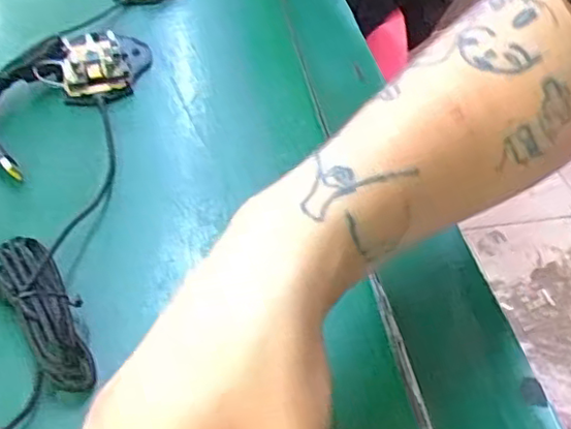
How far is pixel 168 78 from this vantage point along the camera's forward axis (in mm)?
525

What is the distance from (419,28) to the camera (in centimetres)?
135.2

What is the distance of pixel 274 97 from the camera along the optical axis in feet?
1.650

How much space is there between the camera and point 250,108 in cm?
49.6

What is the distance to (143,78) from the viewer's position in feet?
1.705

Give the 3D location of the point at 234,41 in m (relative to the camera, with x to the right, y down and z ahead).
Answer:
(-0.044, -0.148, 0.578)

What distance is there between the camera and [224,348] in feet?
0.676

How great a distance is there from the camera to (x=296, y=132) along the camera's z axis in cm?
47.5

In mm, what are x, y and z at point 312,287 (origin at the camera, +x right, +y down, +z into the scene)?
(9, 24, 220)

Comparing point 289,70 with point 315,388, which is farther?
point 289,70

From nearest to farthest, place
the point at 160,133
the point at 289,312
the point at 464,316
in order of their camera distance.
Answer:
the point at 289,312 < the point at 464,316 < the point at 160,133

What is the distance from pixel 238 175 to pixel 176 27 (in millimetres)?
230

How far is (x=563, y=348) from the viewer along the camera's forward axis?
124.2 centimetres

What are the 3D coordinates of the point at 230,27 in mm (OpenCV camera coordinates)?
(-48, -166, 595)

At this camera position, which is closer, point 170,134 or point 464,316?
point 464,316

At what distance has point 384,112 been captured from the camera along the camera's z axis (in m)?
0.274

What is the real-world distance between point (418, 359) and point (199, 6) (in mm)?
432

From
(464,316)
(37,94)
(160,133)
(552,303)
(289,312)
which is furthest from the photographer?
(552,303)

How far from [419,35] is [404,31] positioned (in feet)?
0.210

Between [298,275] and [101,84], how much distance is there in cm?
33.5

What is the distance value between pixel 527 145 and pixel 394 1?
3.417ft

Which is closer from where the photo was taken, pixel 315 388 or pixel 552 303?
pixel 315 388

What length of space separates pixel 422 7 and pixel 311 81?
2.849 feet
